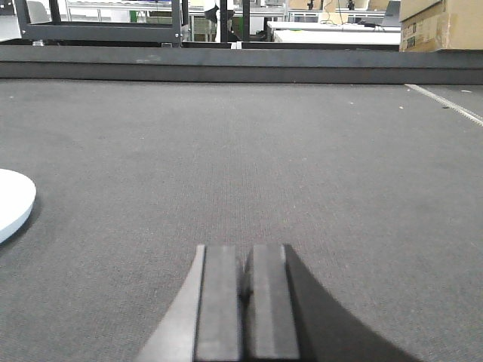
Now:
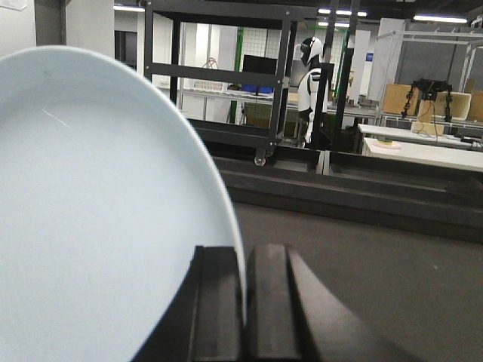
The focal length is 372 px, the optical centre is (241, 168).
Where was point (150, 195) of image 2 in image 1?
out of view
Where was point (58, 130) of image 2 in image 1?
out of view
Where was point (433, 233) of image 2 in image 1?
[347, 81]
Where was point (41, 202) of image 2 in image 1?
out of view
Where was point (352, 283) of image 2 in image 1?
[273, 123]
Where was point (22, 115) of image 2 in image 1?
out of view
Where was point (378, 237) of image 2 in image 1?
[295, 90]
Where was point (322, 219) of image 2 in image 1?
[238, 85]
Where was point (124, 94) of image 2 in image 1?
out of view
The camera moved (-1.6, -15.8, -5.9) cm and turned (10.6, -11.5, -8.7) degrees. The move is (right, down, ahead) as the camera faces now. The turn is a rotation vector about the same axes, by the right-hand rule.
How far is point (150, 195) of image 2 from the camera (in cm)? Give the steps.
In image 1: out of view, so can't triangulate
Estimated depth ≈ 15.5 cm
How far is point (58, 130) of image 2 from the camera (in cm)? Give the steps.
In image 1: out of view, so can't triangulate
Estimated depth ≈ 17.1 cm
